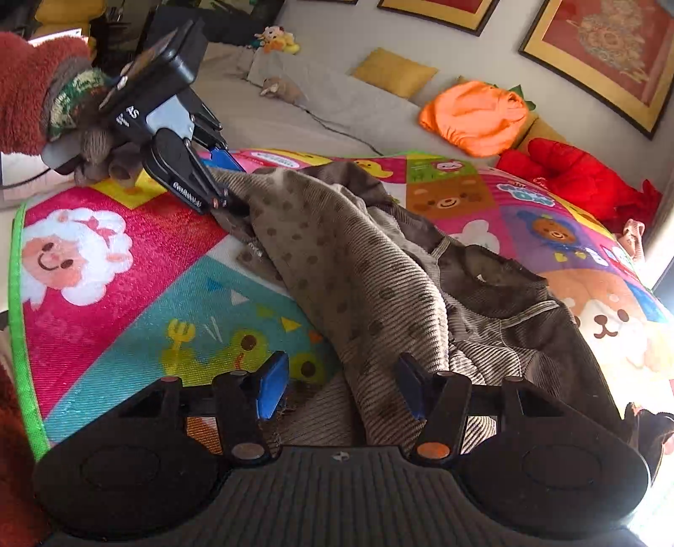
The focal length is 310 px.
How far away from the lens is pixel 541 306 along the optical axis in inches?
11.98

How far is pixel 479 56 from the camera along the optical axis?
3.527 feet

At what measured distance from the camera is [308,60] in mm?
1503

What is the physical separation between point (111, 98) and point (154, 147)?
0.181ft

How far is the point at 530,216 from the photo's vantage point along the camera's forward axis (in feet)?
1.675

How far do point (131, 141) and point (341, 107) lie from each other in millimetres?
1412

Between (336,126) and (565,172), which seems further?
(336,126)

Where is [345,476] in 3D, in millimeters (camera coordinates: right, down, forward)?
(0, 35, 51)

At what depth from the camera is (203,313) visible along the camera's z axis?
21.5 cm

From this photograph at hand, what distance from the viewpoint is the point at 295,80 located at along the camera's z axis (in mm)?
1516

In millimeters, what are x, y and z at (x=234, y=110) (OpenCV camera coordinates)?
(-419, -682, 1040)

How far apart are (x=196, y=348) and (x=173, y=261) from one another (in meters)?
0.088

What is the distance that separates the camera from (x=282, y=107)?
1.273m

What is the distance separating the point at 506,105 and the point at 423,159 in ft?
1.699

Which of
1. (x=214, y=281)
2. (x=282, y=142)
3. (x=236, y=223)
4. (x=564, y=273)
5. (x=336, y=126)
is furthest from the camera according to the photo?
(x=336, y=126)

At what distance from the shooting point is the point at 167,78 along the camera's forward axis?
0.485ft

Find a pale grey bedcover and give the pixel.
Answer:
(294, 113)

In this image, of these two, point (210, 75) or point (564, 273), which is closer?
point (564, 273)
